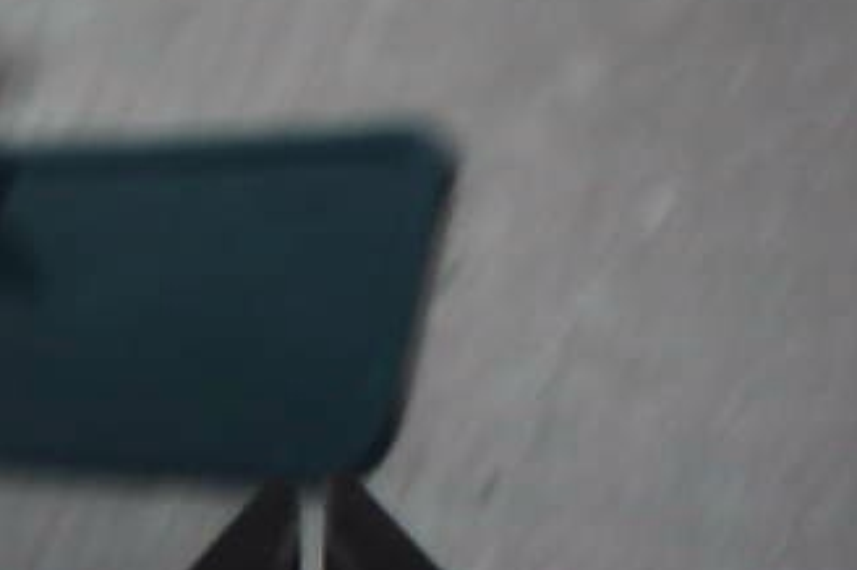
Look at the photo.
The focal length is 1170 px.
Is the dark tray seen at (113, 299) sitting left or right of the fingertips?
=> left
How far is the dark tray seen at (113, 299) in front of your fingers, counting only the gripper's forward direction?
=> 299 millimeters
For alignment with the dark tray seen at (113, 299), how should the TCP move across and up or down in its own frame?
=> left: 72 millimeters, then down: 113 millimeters
